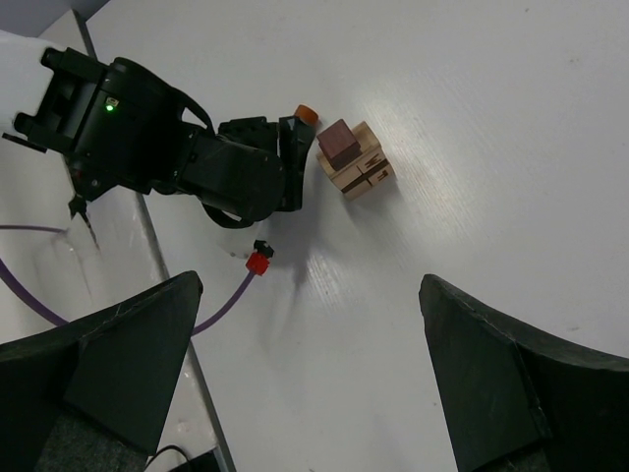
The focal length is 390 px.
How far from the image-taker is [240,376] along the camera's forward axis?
0.47 meters

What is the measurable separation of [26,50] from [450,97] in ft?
1.29

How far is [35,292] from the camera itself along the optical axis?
636mm

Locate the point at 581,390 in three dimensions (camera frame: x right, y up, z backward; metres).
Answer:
(0.038, -0.023, -0.056)

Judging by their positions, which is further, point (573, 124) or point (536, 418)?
point (573, 124)

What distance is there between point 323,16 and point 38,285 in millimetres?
621

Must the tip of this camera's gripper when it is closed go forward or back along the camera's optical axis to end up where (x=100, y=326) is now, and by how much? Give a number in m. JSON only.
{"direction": "back", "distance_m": 0.059}

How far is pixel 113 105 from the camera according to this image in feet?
0.84

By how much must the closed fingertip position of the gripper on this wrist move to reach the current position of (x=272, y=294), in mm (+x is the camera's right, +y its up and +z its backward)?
(-56, -56, -328)

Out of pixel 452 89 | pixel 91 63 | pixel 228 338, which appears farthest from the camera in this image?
pixel 228 338

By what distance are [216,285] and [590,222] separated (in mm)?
430

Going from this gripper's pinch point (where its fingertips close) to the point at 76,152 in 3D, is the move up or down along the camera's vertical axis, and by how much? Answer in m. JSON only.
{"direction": "up", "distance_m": 0.072}

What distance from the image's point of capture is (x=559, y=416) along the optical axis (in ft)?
0.20

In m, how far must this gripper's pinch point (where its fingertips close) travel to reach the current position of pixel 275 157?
0.18

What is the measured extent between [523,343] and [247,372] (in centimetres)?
43.7

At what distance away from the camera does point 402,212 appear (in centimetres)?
44.0

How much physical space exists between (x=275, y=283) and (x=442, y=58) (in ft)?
1.11

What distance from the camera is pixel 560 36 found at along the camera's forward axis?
0.41 metres

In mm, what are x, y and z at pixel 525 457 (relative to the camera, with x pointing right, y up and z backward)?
(39, -43, -74)

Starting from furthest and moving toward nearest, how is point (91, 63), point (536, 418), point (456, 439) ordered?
1. point (91, 63)
2. point (456, 439)
3. point (536, 418)

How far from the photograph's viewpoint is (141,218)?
568 mm

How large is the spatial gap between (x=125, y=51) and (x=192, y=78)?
16.9 cm

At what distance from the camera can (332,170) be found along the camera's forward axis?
1.246 feet

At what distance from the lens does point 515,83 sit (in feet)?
1.39

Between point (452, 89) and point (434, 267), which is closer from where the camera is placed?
point (434, 267)

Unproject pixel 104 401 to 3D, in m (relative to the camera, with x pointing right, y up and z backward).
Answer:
(-0.050, -0.038, -0.087)

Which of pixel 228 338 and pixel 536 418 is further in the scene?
pixel 228 338
